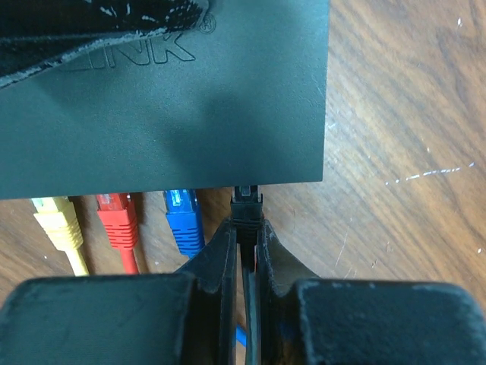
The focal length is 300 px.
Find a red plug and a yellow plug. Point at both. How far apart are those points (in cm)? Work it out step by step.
Red plug: at (117, 214), depth ≈ 12.9 cm
Yellow plug: at (55, 216), depth ≈ 13.1 cm
Gap across the image ≈ 2.8 cm
Depth gap = 13.1 − 12.9 = 0.2 cm
Straight-line distance = √(gap across the image² + depth gap²) = √(2.8² + 0.2²) = 2.8 cm
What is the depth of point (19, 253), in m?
0.153
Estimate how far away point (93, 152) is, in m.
0.108
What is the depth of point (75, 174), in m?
0.111
